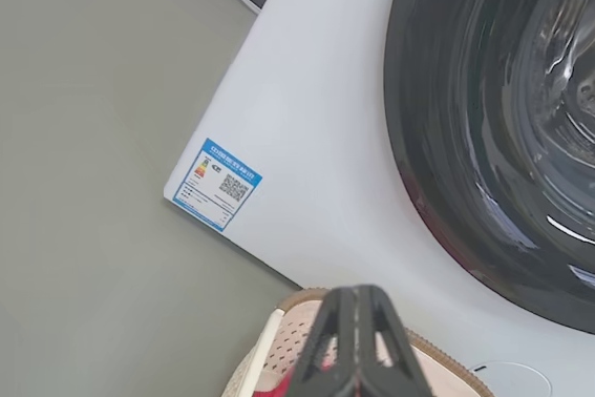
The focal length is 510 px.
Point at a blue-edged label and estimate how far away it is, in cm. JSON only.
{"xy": [218, 184], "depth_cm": 53.3}
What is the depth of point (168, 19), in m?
0.770
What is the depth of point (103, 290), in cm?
49.4
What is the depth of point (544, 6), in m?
0.360
